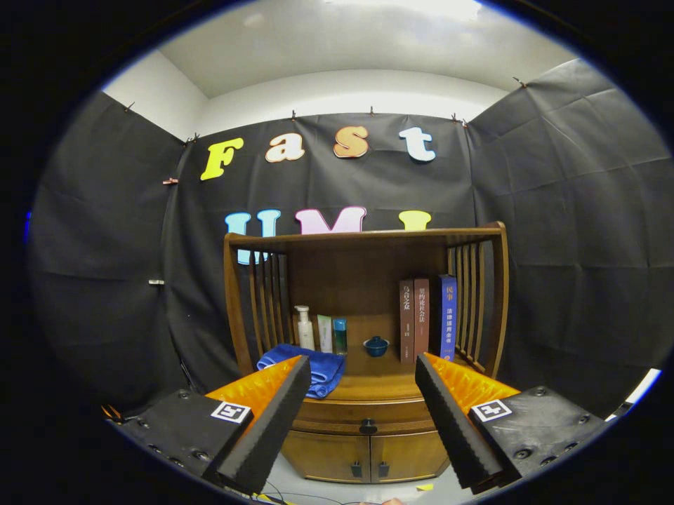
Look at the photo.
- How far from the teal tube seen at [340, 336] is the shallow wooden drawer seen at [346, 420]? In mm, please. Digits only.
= 287
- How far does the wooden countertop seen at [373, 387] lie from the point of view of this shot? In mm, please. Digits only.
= 417
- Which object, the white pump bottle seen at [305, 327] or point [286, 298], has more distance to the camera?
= point [286, 298]
